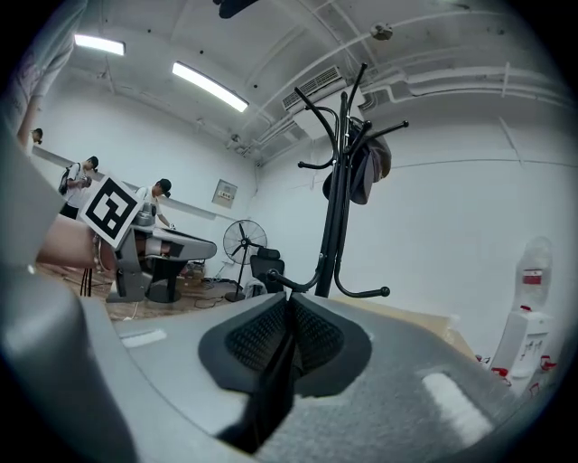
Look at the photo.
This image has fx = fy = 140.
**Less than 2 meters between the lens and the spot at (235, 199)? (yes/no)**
No.

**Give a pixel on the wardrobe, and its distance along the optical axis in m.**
I'd need a view that shows the wardrobe, and this one doesn't.

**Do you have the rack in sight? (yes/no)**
Yes.

